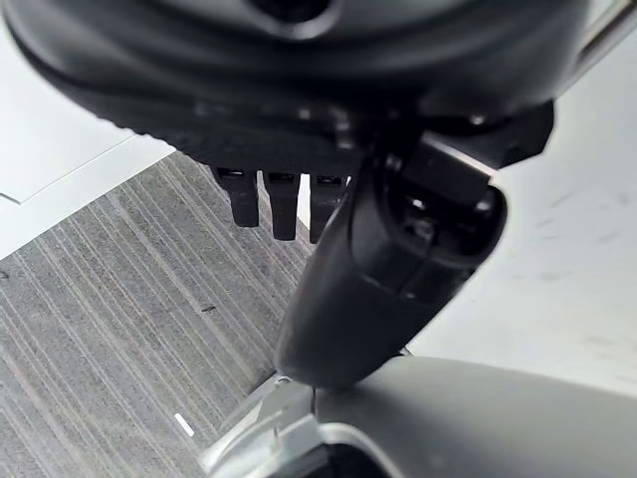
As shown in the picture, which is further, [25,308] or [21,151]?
[25,308]

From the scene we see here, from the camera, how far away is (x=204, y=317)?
24.39 inches

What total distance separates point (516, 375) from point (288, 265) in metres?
0.58

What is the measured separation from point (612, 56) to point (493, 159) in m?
0.10

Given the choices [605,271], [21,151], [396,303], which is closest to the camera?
[396,303]

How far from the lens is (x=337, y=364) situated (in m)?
0.08

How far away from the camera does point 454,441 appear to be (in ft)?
0.20

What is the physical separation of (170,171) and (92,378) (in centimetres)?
44.4

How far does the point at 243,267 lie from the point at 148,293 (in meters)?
0.19

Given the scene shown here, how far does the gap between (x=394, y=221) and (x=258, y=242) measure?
0.63m

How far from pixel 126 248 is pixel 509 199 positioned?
703mm

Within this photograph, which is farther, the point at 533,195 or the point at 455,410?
the point at 533,195

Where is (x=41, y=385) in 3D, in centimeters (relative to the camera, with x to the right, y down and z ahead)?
(-55.4, 26.0, 57.2)

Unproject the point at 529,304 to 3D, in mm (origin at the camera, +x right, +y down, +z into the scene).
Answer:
(145, 40, 223)

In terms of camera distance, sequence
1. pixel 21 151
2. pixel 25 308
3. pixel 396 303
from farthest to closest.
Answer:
1. pixel 25 308
2. pixel 21 151
3. pixel 396 303

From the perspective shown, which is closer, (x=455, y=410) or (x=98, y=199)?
(x=455, y=410)

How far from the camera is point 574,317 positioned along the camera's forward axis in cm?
19.3

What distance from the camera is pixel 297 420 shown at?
0.276 feet

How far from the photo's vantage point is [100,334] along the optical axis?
597 mm

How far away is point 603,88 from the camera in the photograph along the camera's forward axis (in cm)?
11.2

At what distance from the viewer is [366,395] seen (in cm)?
8.3

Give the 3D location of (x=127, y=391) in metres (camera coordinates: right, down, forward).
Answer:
(-0.393, 0.274, 0.584)

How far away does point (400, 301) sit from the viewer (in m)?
0.06
